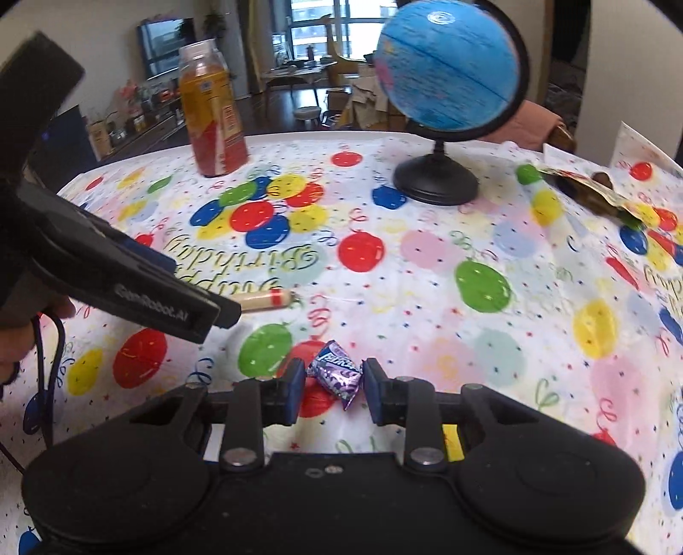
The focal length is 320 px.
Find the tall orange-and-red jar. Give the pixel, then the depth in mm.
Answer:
(216, 115), 325 mm

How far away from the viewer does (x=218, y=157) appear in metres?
0.36

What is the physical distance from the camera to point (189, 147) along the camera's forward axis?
48.8cm

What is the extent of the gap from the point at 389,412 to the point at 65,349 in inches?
10.77

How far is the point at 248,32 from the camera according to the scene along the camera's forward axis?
325.8cm

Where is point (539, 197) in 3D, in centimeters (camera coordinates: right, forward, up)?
(21.2, 27.0, 9.7)

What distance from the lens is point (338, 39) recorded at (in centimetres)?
348.9

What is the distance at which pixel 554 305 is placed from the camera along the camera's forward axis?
196 mm

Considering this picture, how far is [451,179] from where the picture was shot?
305 millimetres

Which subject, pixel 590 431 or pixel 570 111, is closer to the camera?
pixel 590 431

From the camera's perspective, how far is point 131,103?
2249 mm

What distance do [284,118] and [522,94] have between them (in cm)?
317.4

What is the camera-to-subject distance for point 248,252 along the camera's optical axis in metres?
0.26

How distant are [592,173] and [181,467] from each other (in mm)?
542

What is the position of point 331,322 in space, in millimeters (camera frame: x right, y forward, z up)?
(-2, 206, -20)

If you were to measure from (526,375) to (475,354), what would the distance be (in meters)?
0.04

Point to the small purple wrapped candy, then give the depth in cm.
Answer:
(335, 376), 14.8 cm

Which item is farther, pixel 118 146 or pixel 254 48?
pixel 254 48
